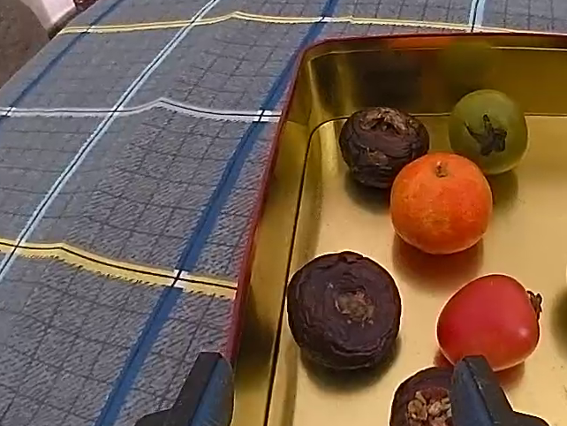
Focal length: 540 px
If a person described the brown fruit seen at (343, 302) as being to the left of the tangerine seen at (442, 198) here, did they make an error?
no
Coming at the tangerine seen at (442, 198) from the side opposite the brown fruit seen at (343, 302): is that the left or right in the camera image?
right
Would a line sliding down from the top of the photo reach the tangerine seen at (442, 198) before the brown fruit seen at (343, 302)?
yes
